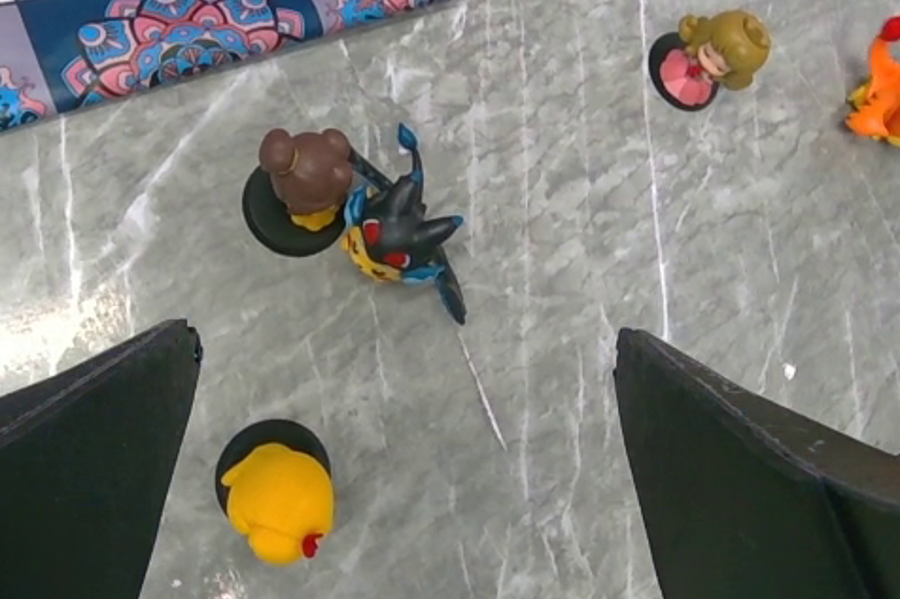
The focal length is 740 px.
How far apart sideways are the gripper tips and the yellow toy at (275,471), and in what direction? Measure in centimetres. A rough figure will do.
The lateral offset of the yellow toy at (275,471) from the gripper fingertips is 5 centimetres left.
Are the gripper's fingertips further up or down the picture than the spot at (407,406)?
The gripper's fingertips are further up in the picture.
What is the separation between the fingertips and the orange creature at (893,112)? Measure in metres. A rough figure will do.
Right now, the orange creature at (893,112) is 0.41 metres from the gripper tips.
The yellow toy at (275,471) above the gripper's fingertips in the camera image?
No.
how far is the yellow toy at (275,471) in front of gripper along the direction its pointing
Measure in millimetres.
For the fingertips to be even with the yellow toy at (275,471), the arm must advance 25 millimetres.
